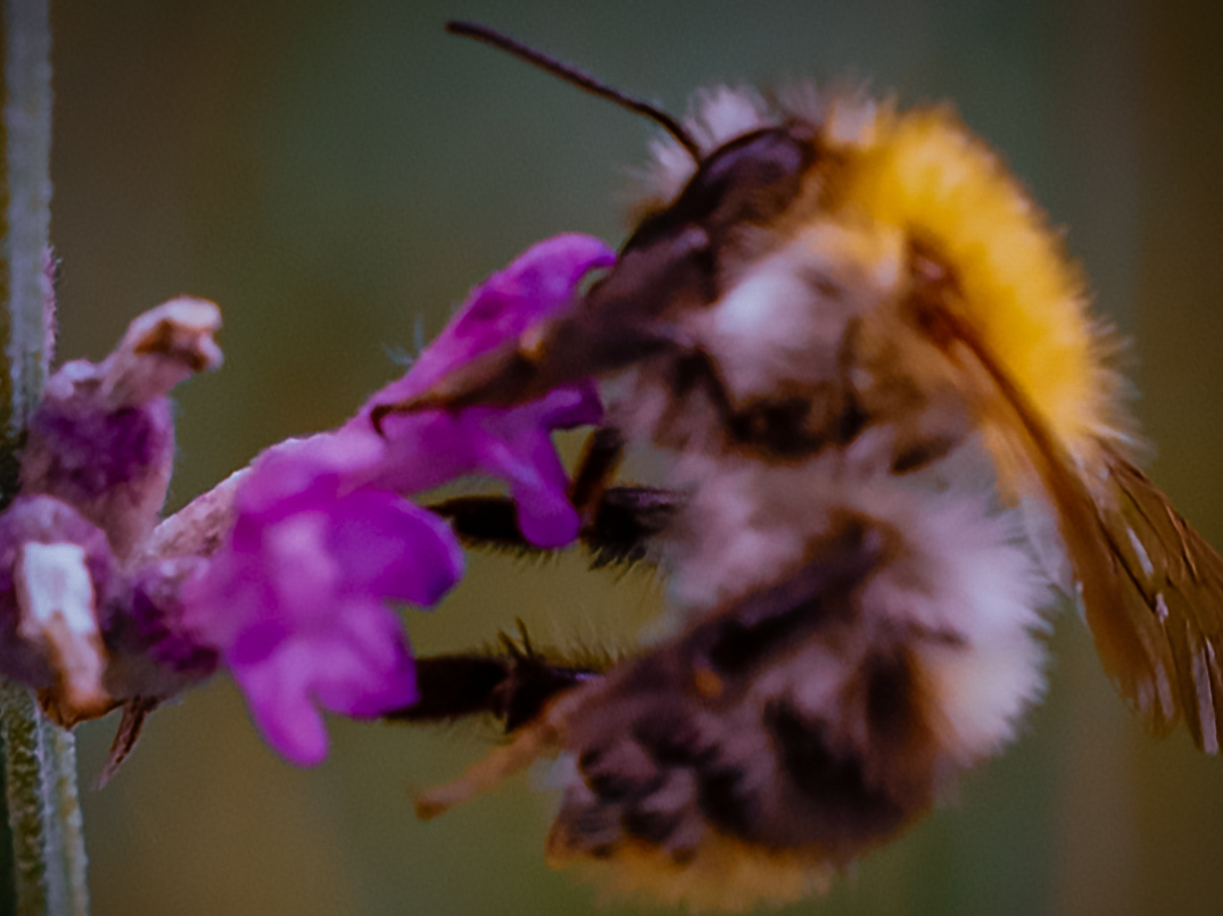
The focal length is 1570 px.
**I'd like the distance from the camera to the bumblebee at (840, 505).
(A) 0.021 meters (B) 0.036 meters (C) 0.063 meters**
A

